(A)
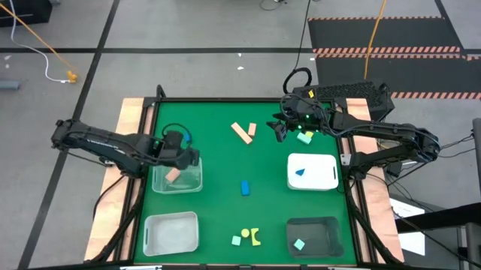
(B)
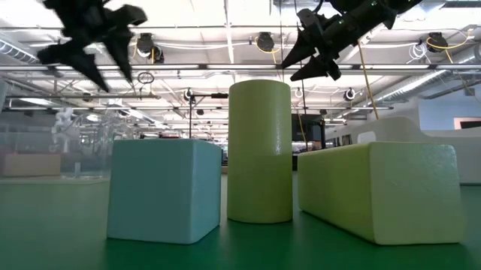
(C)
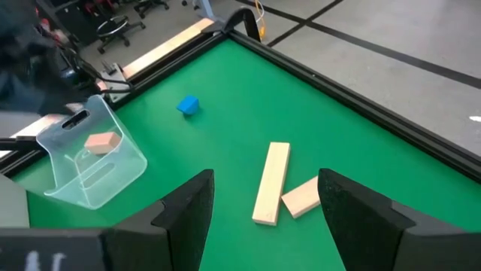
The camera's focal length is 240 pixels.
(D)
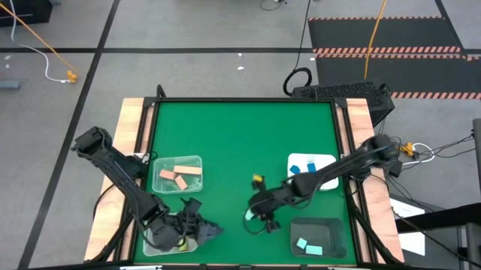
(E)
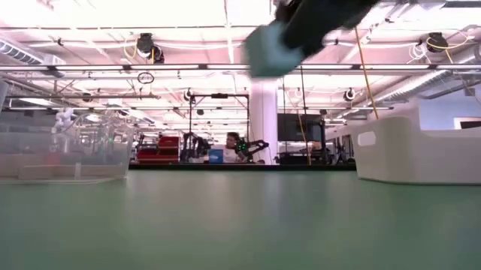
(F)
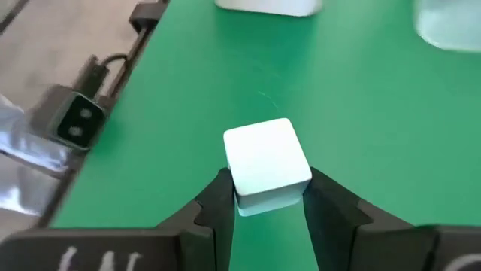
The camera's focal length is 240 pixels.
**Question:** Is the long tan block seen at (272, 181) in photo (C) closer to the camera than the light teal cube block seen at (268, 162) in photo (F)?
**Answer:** Nope

